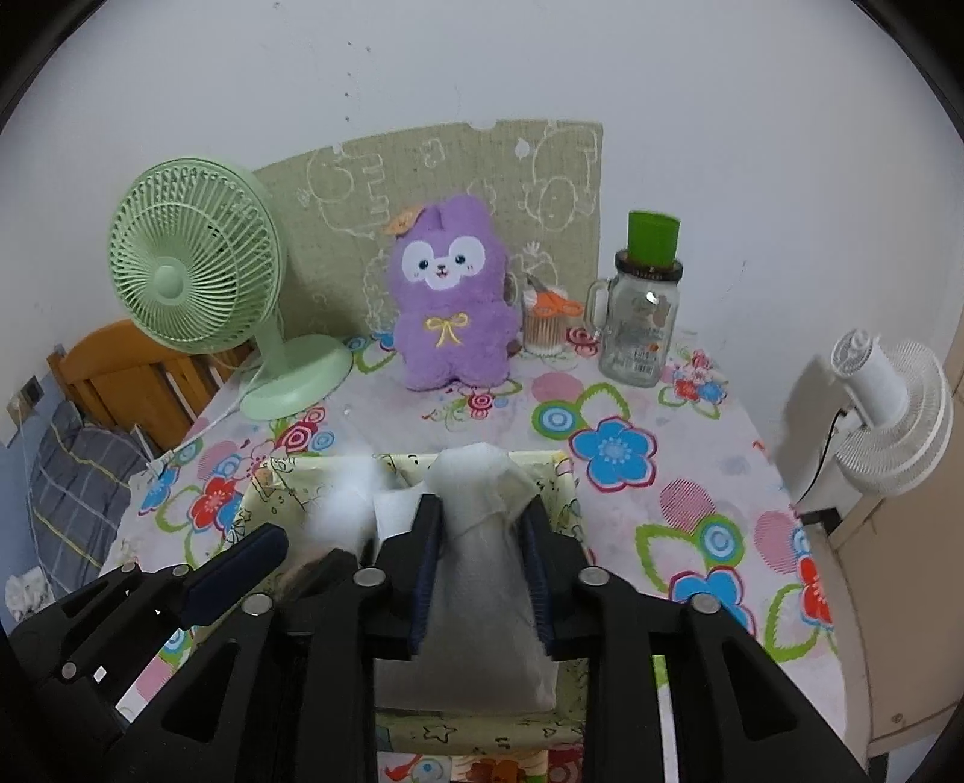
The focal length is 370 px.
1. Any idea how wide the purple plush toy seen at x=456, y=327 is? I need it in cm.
Approximately 12.0 centimeters.
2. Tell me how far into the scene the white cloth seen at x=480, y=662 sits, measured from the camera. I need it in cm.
Around 9.0 centimeters.
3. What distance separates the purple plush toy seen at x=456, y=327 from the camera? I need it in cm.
I'd estimate 37.8 centimeters.
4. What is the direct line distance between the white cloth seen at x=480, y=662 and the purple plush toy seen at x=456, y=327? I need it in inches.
roughly 13.0 inches
